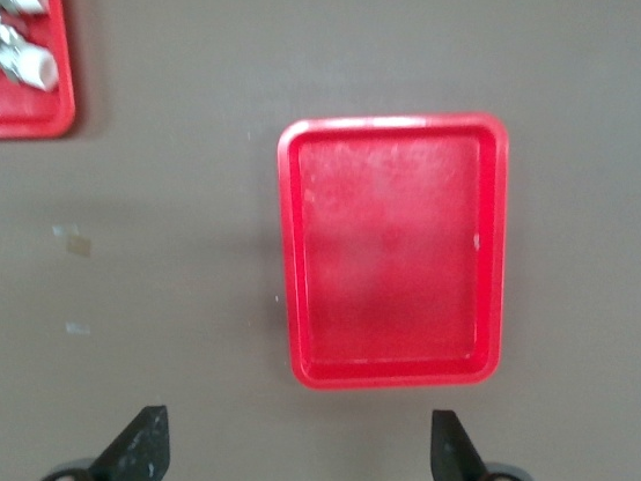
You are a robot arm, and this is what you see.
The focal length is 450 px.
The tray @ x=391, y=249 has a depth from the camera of 22.0 inches.
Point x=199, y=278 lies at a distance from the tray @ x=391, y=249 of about 9.7 inches.
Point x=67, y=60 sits 20.1 inches from the camera.
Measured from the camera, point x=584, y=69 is 20.3 inches away.
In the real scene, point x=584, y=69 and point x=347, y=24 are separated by 11.0 inches, point to point.
